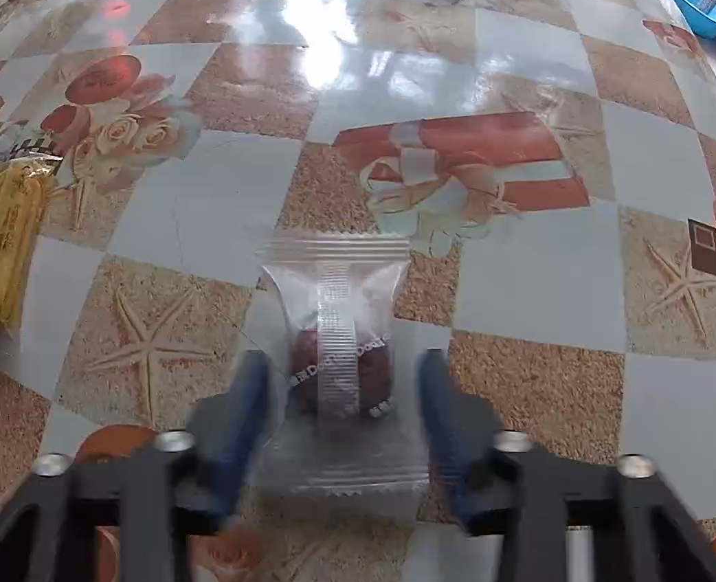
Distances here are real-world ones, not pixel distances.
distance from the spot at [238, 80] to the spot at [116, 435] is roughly 16.1 cm
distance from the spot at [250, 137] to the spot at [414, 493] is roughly 14.6 cm
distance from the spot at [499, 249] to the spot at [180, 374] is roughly 11.8 cm
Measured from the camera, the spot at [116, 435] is 12.2 cm away.
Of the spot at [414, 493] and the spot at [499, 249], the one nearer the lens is the spot at [414, 493].
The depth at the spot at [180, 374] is 13.0 cm.
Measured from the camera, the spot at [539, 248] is 14.5 cm away.
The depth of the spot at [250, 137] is 16.3 cm.
